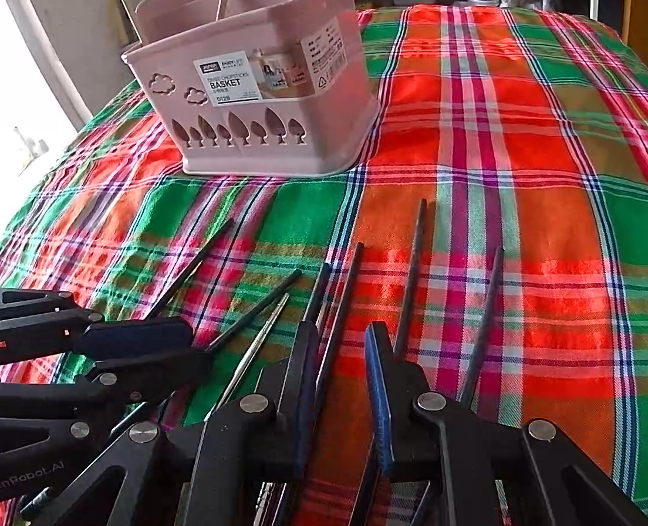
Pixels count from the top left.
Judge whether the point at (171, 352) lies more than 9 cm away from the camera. yep
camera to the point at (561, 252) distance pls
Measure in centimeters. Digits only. 14.4
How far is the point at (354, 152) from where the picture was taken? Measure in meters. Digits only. 0.223
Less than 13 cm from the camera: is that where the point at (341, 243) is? nope
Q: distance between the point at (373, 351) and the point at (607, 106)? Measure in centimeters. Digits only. 26.6
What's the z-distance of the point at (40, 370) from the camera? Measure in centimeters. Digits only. 18.6
